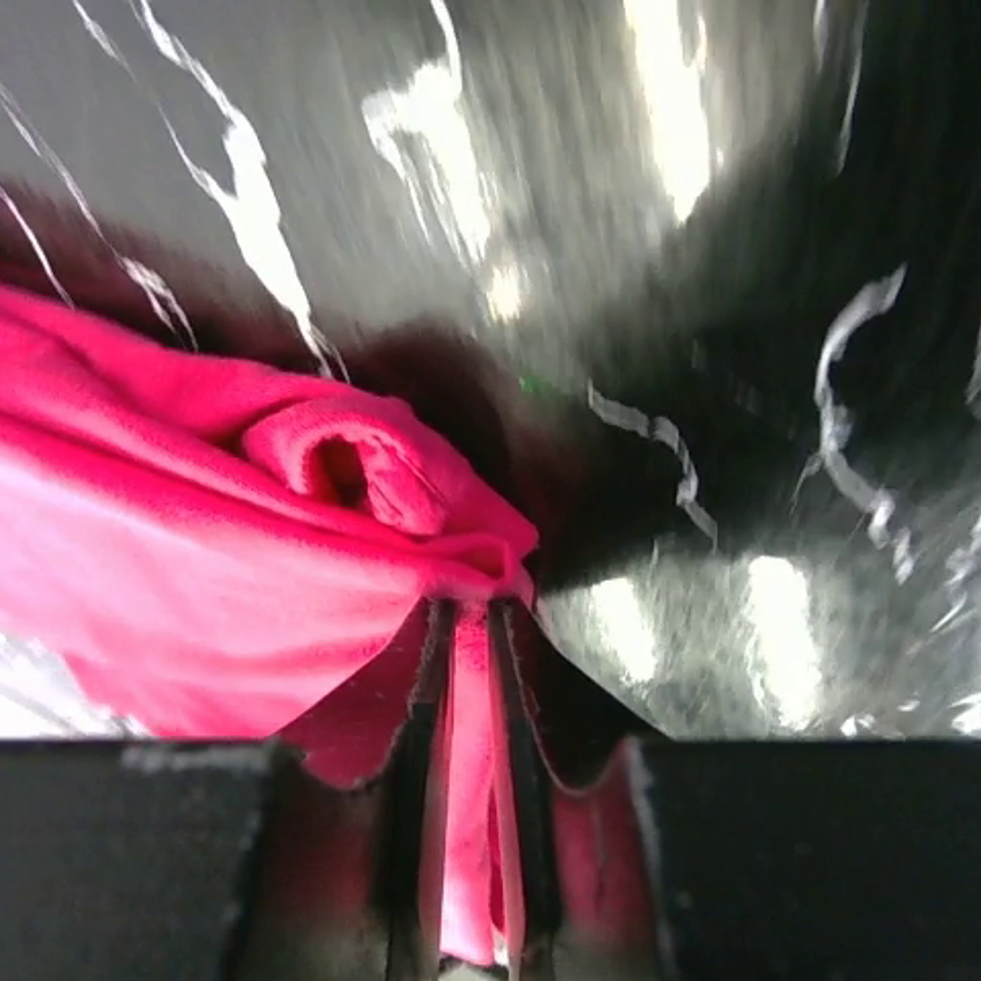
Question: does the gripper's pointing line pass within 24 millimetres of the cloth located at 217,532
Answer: Nope

